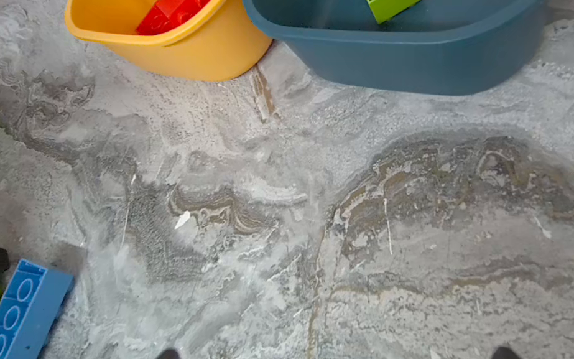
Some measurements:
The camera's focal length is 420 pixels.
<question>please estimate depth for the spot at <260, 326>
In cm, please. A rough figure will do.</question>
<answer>24 centimetres</answer>
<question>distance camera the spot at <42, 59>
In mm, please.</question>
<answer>475 millimetres</answer>
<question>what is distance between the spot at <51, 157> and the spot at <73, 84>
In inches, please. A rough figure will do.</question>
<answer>3 inches</answer>
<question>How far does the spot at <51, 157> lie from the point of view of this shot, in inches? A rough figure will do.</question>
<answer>16 inches</answer>
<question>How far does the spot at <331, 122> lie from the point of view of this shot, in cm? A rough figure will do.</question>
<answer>26 centimetres</answer>
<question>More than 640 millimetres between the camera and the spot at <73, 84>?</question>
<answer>no</answer>
